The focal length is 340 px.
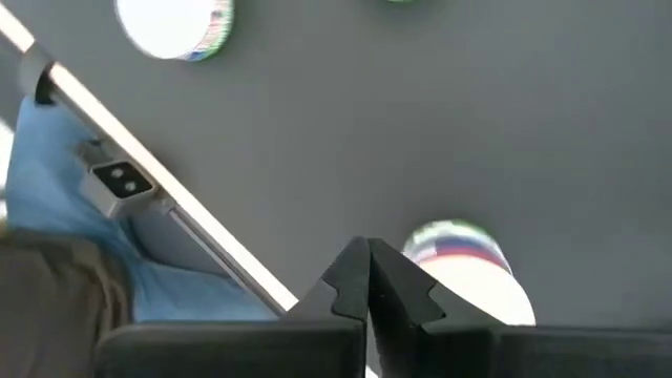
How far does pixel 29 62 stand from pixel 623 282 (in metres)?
0.563

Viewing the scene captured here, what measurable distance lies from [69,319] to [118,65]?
1.597 ft

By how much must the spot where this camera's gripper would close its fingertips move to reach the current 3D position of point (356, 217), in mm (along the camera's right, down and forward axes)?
(7, 4, 184)

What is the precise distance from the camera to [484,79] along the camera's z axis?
0.240m

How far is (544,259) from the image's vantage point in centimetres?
25.9

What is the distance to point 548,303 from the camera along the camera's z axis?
266 millimetres

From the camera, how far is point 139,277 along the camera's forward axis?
27.08 inches

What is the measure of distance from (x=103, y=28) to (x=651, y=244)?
1.588 ft

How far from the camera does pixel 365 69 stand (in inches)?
10.25

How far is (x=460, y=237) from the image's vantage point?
23.7cm

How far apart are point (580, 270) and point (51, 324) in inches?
28.92

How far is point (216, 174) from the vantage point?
322 millimetres

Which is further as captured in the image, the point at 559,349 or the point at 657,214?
the point at 657,214

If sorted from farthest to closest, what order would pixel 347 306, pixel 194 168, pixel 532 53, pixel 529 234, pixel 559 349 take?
pixel 194 168 > pixel 529 234 > pixel 532 53 > pixel 347 306 > pixel 559 349

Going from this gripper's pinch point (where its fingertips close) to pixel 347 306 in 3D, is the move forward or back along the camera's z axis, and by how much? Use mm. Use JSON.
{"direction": "back", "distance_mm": 47}

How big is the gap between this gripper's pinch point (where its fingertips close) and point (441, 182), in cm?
17.5

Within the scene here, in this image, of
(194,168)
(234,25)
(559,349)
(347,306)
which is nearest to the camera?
(559,349)

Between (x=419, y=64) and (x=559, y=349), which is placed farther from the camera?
(x=419, y=64)

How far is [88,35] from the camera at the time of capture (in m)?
0.321

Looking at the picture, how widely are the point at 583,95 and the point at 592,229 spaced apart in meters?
0.096

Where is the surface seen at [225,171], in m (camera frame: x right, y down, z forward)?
(-0.103, -0.019, 0.318)

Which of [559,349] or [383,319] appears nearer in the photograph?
[559,349]

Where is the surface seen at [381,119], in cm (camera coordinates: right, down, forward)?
(3.6, -5.7, 26.7)

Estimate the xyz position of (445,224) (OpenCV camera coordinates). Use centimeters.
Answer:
(8.6, 2.5, 26.5)

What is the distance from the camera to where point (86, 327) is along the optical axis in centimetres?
57.9

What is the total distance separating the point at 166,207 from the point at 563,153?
1.157 ft

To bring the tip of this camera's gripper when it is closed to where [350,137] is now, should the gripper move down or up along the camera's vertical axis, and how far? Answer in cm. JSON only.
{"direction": "up", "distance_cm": 6.3}
